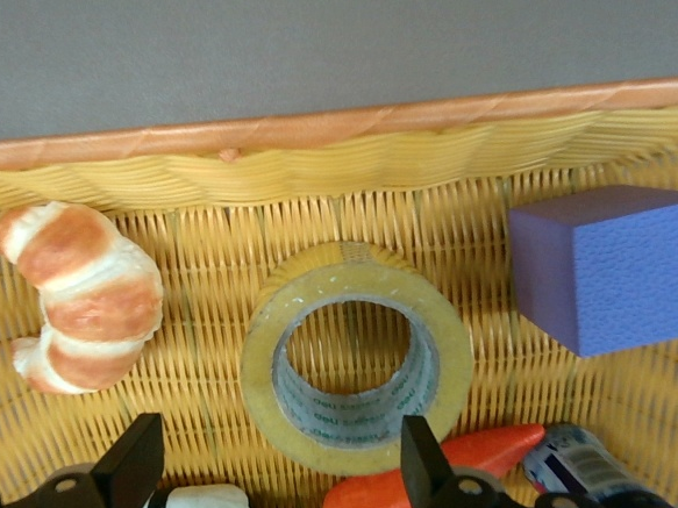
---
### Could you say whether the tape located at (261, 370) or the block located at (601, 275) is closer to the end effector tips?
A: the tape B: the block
A

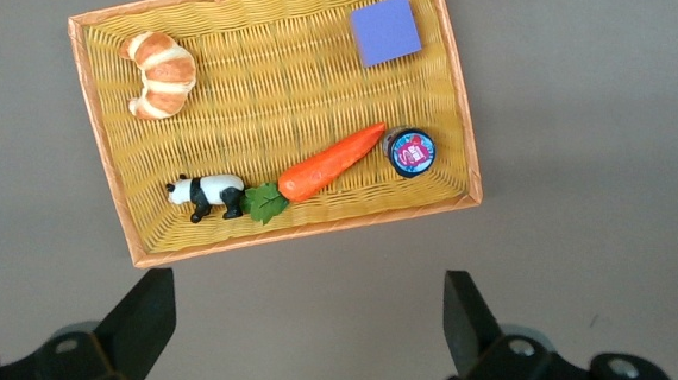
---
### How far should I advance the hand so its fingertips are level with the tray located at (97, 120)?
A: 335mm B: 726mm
A

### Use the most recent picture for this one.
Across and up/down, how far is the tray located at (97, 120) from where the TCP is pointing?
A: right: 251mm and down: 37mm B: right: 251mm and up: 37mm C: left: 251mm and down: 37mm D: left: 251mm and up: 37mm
D

